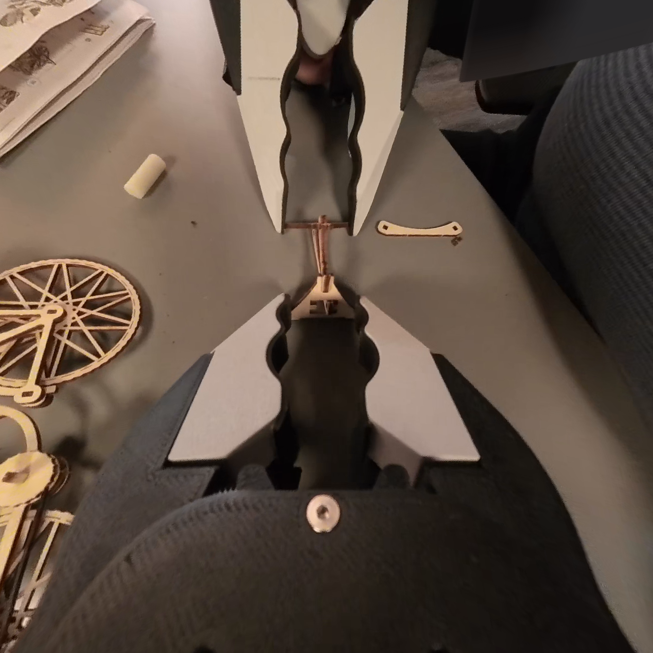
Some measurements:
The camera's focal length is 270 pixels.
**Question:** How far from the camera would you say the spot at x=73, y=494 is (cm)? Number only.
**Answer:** 11.7

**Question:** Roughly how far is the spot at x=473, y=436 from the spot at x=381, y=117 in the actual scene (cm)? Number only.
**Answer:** 15.0

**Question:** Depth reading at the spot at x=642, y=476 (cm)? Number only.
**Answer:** 14.9

